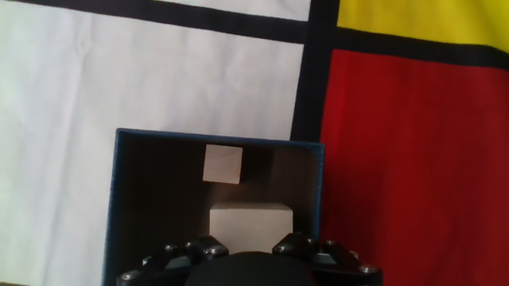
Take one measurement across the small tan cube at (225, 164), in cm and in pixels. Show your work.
Physical size: about 3.0 cm
Opposite edges: (204, 162), (241, 166)
Apparent size = sqrt((241 - 204)^2 + (166 - 162)^2) = 37 px
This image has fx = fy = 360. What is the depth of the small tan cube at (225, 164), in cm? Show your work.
Depth = focal length * physical size / apparent size = 360 * 3.0 / 37 = 29.2 cm
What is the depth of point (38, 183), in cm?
31.3
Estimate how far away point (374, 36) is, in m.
0.33
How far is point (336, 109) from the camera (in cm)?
32.7
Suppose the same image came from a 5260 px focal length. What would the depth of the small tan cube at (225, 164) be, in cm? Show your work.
Depth = focal length * physical size / apparent size = 5260 * 3.0 / 37 = 426.5 cm
